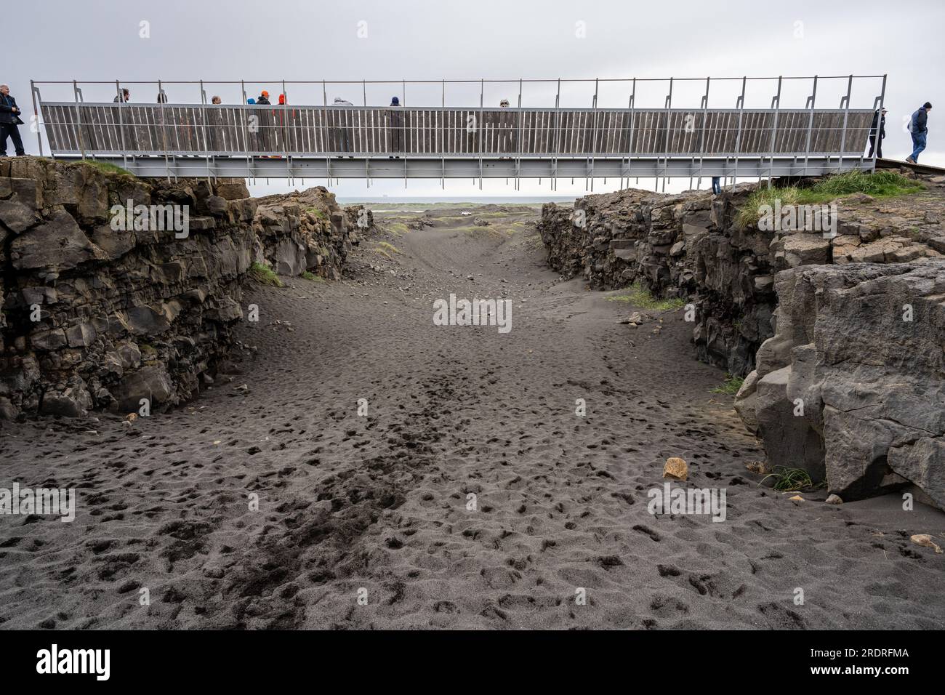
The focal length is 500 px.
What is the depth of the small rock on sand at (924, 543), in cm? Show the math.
Edges: (909, 536), (942, 550)
Actual size ≈ 40.3 cm
Size in the image = √((942 − 909)² + (550 − 536)²) = 36 px
Distance = focal length × actual size ÷ size in the image = 500 × 40.3 ÷ 36 = 559.7 cm
